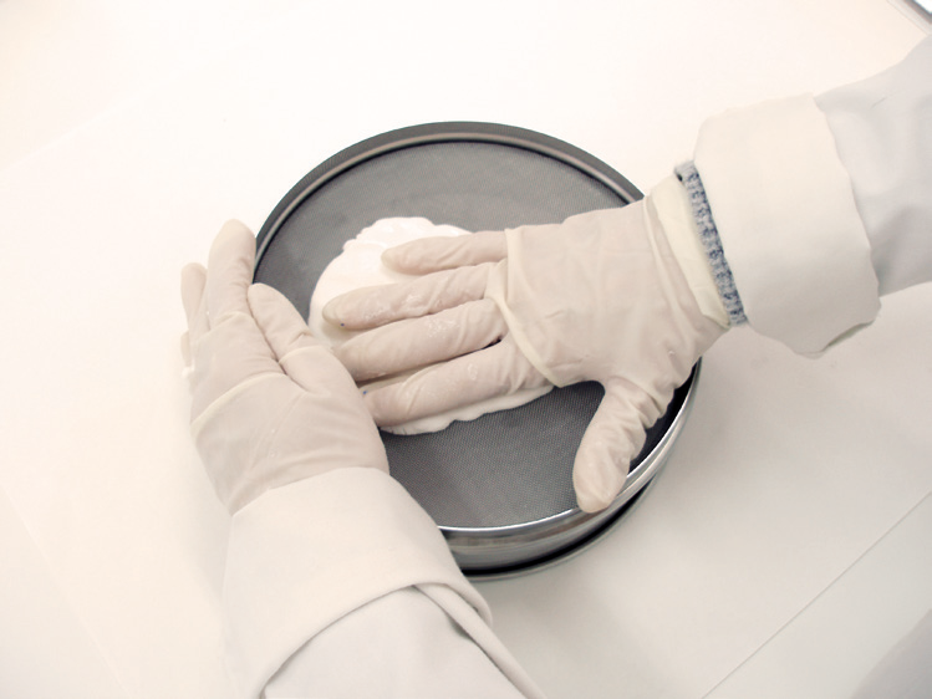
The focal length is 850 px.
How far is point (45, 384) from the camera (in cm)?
42.1
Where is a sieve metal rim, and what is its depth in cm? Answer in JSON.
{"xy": [569, 520], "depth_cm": 35.6}
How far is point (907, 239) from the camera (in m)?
0.310
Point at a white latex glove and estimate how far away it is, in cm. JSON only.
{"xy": [536, 328], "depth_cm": 36.5}
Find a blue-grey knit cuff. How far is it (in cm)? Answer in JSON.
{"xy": [712, 241], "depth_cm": 33.6}
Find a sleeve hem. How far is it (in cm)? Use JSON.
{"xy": [789, 223], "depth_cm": 31.6}
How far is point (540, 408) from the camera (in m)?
0.384
